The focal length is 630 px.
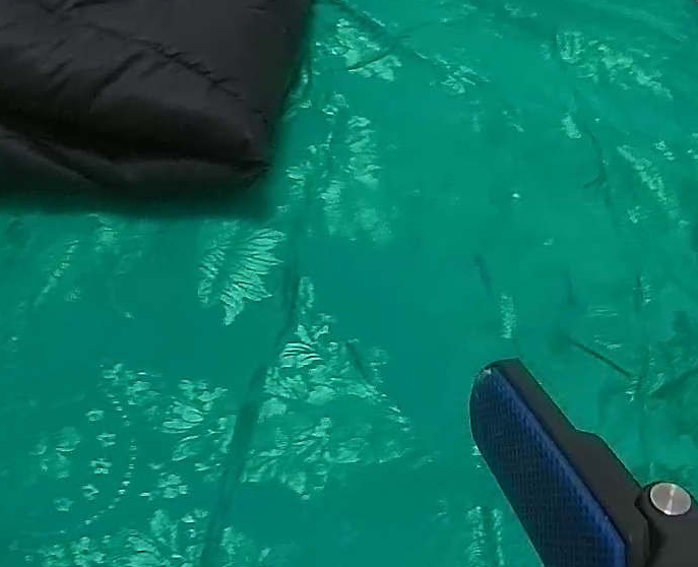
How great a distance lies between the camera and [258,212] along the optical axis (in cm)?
38.3

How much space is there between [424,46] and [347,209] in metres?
0.227

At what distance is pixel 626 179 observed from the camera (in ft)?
1.525

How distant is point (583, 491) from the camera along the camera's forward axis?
0.286ft

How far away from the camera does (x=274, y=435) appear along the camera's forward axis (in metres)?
0.306

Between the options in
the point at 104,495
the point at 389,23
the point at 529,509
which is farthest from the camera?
the point at 389,23

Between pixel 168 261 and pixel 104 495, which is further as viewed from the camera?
pixel 168 261

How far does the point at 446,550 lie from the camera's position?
28.9cm

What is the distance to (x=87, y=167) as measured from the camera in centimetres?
34.2

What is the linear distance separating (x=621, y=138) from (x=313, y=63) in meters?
0.275

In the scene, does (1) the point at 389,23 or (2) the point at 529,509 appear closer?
(2) the point at 529,509

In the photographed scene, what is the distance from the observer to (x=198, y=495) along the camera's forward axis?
0.281 metres

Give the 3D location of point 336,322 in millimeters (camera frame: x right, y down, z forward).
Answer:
(-6, 22, 346)

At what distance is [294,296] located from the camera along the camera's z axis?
13.87 inches

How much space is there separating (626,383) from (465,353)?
0.111 meters

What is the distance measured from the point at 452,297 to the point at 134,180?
0.200m

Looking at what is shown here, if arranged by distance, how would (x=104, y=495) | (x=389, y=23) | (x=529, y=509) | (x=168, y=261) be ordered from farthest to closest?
1. (x=389, y=23)
2. (x=168, y=261)
3. (x=104, y=495)
4. (x=529, y=509)

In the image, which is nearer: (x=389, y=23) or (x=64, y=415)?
(x=64, y=415)

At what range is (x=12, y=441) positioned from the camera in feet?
0.892

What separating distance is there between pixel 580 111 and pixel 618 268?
0.566 ft

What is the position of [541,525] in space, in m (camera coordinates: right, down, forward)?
(0.034, 0.041, 0.098)

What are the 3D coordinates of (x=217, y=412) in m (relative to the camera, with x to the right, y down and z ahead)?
(-0.063, 0.066, 0.307)

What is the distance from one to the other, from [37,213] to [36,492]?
0.177 m
